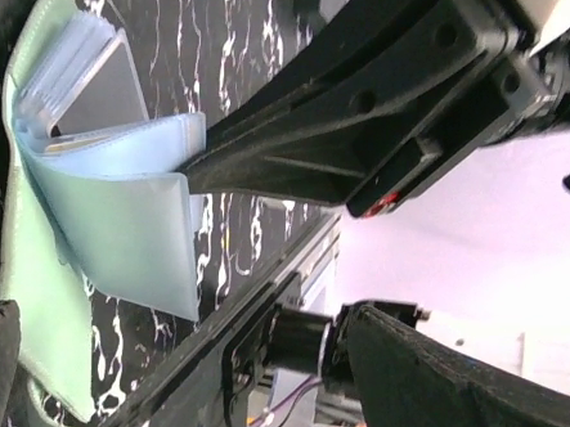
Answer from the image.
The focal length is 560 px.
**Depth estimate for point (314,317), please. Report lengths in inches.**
around 22 inches

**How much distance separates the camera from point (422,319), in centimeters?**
around 51 centimeters

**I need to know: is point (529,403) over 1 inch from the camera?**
yes

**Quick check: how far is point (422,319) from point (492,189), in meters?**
around 0.29 meters

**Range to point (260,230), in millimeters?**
around 526 millimeters

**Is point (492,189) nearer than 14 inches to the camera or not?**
no

